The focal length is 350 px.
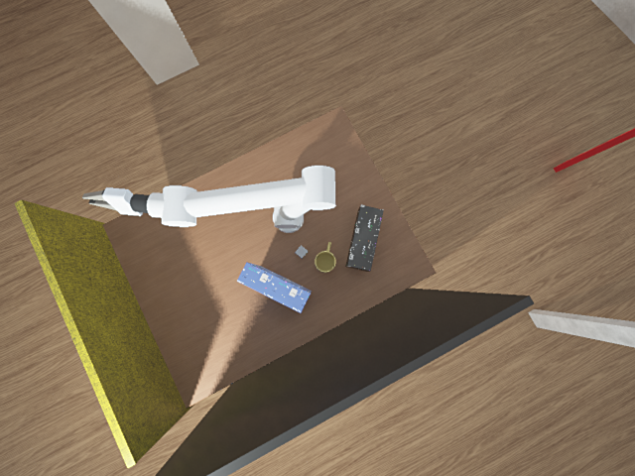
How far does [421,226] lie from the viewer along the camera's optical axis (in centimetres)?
205.4

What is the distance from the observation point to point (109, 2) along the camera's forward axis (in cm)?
156.1

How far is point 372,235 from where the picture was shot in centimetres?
115.7

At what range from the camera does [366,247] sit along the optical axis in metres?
1.152

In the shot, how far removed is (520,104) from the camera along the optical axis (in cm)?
215.4

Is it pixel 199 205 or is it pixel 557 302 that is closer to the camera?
pixel 199 205

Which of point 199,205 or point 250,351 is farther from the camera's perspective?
point 250,351

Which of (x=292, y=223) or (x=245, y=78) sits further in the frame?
(x=245, y=78)

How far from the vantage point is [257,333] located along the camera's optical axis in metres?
1.191

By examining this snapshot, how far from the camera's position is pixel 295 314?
1.200 metres

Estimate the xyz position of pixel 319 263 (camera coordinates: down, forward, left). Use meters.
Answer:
(0.089, 1.218, -0.009)

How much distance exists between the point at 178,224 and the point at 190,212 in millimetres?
61

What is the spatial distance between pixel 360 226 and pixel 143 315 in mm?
805

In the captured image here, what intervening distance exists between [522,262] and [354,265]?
4.577 feet

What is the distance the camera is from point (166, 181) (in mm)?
2083

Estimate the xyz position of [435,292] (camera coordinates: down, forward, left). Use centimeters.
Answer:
(20.5, 131.7, -44.7)

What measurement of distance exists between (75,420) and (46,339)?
48.2cm
